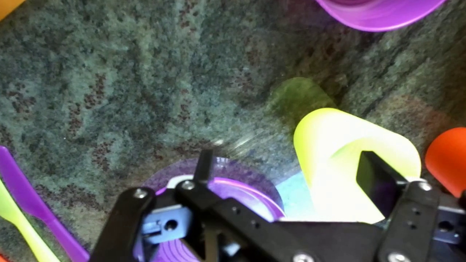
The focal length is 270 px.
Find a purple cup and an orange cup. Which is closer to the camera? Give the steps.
Purple cup: at (372, 15), depth ≈ 20.1 cm
Orange cup: at (445, 155), depth ≈ 25.3 cm
Depths: 20.1 < 25.3
Closer: purple cup
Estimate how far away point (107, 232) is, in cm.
8.7
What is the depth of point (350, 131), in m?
0.179
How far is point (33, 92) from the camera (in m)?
0.223
